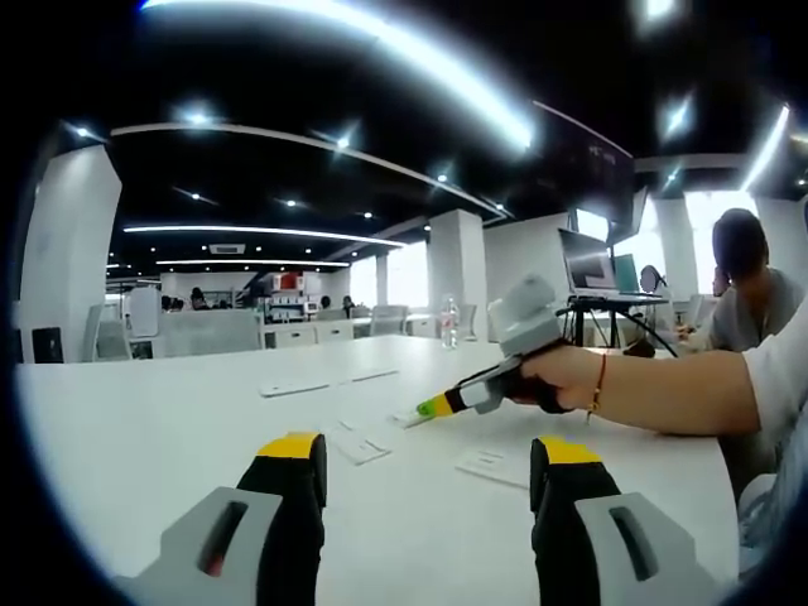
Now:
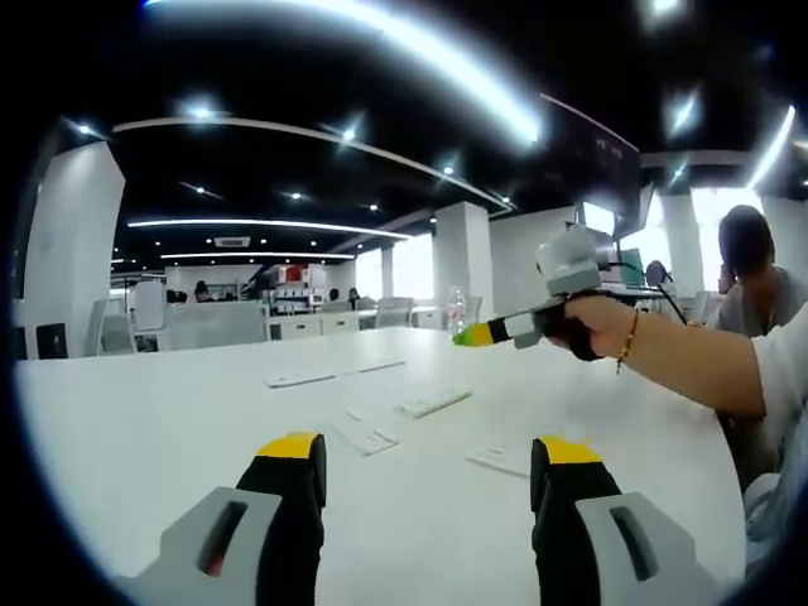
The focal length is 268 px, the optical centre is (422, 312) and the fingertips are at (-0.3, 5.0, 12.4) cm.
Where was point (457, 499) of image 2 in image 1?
[448, 507]
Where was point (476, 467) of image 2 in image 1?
[467, 476]
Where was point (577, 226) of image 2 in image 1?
[570, 233]
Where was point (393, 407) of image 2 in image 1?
[385, 416]
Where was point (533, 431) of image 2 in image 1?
[524, 440]
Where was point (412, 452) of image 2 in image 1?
[404, 461]
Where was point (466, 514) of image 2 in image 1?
[458, 521]
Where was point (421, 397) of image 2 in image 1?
[413, 406]
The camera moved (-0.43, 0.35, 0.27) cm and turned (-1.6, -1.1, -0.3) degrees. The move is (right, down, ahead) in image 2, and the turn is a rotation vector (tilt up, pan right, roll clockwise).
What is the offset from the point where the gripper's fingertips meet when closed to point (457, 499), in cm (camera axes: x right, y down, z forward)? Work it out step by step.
Match in image 1: (448, 507)
Lens distortion: too large to triangulate
Depth by eye ≈ 14.8 cm
Right of the camera ≈ 2.4 cm
Down from the camera ≈ 12.7 cm
From the fingertips = (right, down, depth) - fingertips = (2.4, 12.7, 14.8) - (-0.3, 5.0, 12.4) = (2.7, 7.7, 2.4) cm
Between the fingers? no
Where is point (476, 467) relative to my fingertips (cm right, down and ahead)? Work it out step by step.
Match in image 1: (467, 476)
Lens distortion: too large to triangulate
Depth by eye ≈ 18.6 cm
Right of the camera ≈ 4.3 cm
Down from the camera ≈ 12.5 cm
From the fingertips = (right, down, depth) - fingertips = (4.3, 12.5, 18.6) - (-0.3, 5.0, 12.4) = (4.6, 7.5, 6.2) cm
Between the fingers? no
